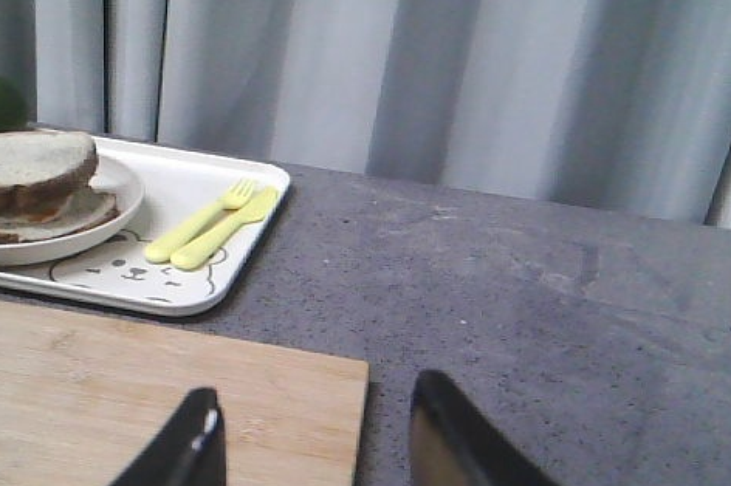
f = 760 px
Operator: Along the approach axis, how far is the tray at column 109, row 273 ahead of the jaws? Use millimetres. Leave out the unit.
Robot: 386
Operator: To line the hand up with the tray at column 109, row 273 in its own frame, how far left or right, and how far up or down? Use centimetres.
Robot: left 14.5, down 14.4
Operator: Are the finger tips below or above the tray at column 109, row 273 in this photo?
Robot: below
